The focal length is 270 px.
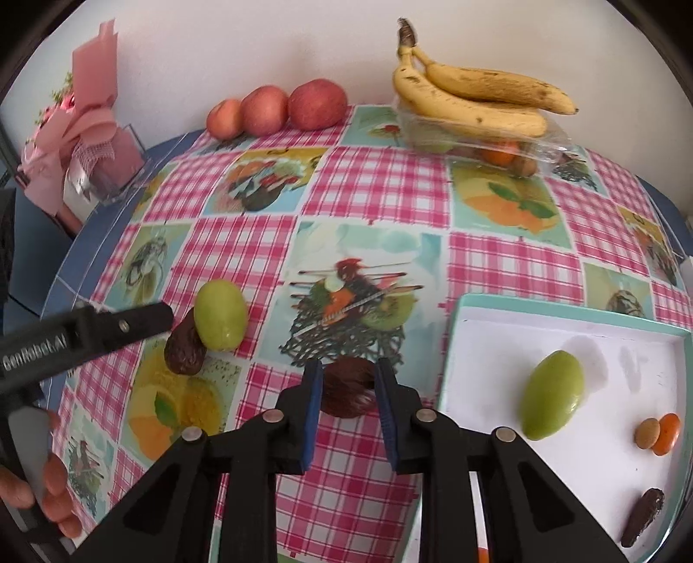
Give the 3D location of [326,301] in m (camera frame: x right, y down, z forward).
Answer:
(-0.013, 0.003, 0.181)

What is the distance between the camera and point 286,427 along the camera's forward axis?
0.247 feet

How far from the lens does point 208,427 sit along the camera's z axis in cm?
15.1

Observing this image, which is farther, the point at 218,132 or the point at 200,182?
the point at 218,132

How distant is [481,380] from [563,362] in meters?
0.052

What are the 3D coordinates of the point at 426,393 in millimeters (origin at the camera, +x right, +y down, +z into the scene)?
(48, 56, 144)

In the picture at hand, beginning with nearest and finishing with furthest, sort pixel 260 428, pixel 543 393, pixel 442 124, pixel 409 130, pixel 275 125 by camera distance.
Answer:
pixel 260 428
pixel 543 393
pixel 442 124
pixel 409 130
pixel 275 125

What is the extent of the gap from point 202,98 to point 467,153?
0.453 meters

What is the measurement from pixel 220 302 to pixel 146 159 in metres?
0.460

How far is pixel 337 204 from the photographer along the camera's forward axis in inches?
8.26

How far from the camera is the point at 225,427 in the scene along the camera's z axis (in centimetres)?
15.0

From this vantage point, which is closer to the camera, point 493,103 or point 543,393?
point 543,393

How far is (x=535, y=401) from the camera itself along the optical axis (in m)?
0.106

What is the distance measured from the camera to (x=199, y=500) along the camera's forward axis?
0.152ft

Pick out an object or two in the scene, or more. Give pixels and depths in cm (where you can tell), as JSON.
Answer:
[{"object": "checked tablecloth", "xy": [377, 182], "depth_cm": 21.6}, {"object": "dark brown wrinkled fruit", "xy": [346, 389], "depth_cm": 12.5}, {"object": "clear plastic box", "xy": [481, 147]}]

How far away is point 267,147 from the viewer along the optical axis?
0.288 meters

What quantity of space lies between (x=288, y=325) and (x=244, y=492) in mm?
134

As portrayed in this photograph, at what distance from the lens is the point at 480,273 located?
0.170 m
